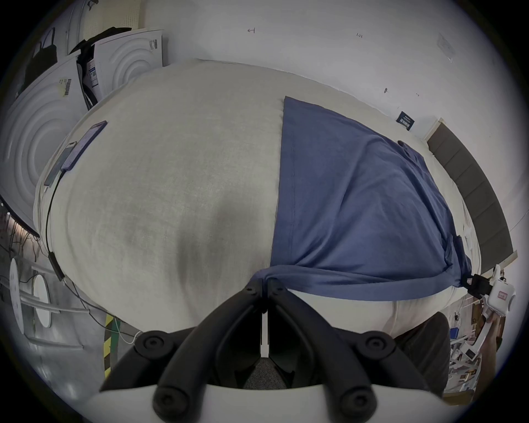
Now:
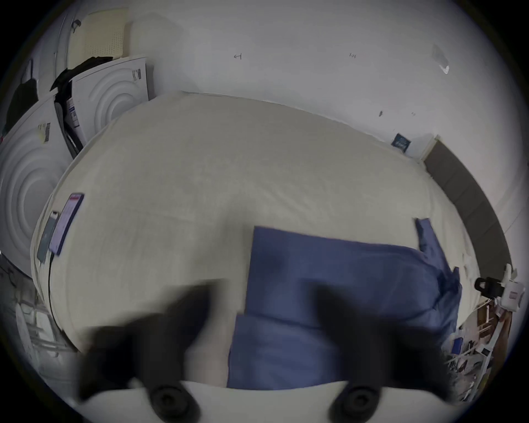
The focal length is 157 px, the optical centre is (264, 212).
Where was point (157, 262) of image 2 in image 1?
[185, 137]
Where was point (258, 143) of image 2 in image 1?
[273, 87]
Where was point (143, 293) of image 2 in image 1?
[164, 158]
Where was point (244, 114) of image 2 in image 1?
[259, 72]
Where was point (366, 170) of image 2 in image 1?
[366, 120]
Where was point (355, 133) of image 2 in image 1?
[358, 101]
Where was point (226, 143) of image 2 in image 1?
[246, 84]
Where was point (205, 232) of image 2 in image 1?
[231, 121]
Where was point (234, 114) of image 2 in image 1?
[250, 72]
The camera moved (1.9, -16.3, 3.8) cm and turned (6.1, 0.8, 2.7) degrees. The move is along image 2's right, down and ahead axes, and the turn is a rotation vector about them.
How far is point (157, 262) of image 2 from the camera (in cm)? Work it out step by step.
In image 1: (185, 137)
Lens distortion: too large to triangulate
Depth by eye ≈ 18.4 cm
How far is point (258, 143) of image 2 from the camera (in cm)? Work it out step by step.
In image 1: (273, 87)
Lens distortion: too large to triangulate
Depth by eye ≈ 38.7 cm
